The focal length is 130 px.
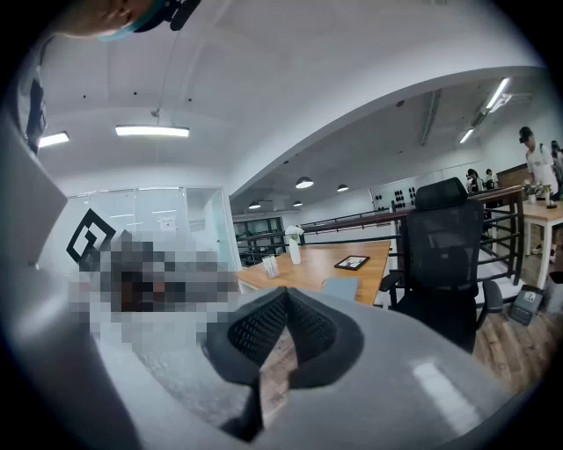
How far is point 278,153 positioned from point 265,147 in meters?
0.451

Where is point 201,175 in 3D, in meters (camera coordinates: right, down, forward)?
(-2.076, -1.168, 2.914)

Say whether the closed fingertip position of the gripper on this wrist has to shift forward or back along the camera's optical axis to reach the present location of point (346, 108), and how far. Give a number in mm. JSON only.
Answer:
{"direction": "forward", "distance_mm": 1065}

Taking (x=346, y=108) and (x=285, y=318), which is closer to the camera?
(x=285, y=318)

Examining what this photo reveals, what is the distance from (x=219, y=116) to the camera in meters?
2.155

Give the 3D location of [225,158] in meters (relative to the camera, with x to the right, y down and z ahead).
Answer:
(-1.647, -1.787, 3.368)

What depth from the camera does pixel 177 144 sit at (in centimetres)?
229.1

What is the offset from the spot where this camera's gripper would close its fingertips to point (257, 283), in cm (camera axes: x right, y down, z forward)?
(-16.2, 33.3, 67.7)

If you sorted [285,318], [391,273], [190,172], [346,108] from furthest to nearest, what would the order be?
[190,172], [346,108], [391,273], [285,318]

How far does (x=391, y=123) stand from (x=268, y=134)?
348.5 cm

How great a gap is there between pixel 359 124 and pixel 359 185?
3352 millimetres

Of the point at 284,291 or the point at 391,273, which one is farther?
the point at 391,273

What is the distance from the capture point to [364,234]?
594.4cm

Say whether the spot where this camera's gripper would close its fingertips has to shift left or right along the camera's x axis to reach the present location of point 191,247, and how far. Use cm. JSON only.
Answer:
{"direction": "left", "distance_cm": 213.3}

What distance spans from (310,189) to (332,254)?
588.2cm

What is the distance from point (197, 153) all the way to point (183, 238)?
2.128 metres

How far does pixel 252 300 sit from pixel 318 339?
0.158 ft

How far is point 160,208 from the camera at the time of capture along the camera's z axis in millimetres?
2297

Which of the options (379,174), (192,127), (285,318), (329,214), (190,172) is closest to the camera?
(285,318)

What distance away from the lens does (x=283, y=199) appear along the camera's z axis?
678.3 centimetres

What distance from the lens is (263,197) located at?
20.263 ft

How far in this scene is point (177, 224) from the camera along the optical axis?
2.532 m

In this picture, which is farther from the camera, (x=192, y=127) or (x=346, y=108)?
(x=192, y=127)

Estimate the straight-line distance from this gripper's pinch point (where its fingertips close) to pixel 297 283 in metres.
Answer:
0.658

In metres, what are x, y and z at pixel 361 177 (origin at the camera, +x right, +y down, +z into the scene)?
(3.601, -2.044, 5.501)

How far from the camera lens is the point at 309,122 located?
5.138 feet

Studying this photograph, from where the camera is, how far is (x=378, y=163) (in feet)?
16.005
